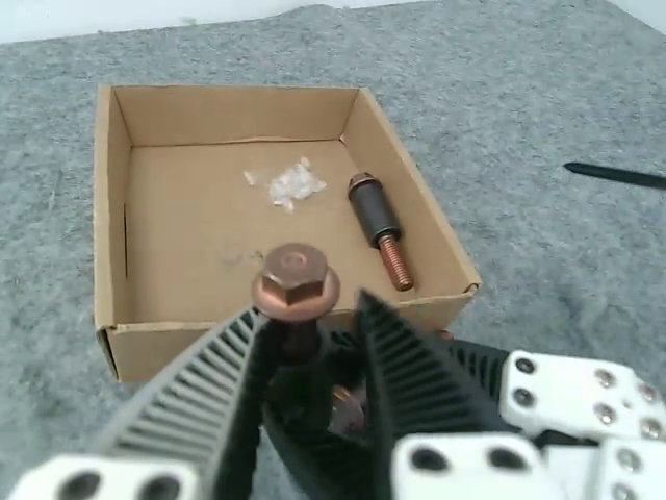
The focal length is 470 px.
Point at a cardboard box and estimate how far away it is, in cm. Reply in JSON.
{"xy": [109, 261], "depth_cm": 16.9}
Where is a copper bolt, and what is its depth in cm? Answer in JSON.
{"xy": [297, 279], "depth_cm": 10.1}
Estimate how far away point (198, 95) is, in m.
0.263
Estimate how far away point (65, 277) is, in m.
0.216
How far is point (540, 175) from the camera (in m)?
0.320
